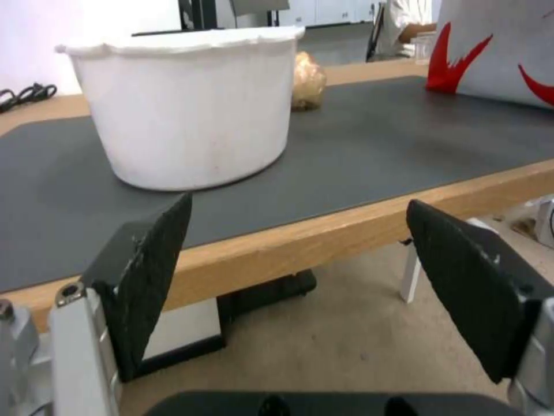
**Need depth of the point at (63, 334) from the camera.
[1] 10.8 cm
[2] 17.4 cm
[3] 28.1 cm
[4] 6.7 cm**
[4]

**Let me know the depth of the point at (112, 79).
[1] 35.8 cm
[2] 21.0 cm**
[2]

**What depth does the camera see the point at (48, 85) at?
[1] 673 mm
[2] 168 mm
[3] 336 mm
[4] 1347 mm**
[1]

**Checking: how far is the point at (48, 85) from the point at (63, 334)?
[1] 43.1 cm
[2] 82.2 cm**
[2]

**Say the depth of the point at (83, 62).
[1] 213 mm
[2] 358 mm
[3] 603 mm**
[1]

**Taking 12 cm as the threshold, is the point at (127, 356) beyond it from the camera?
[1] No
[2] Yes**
[1]

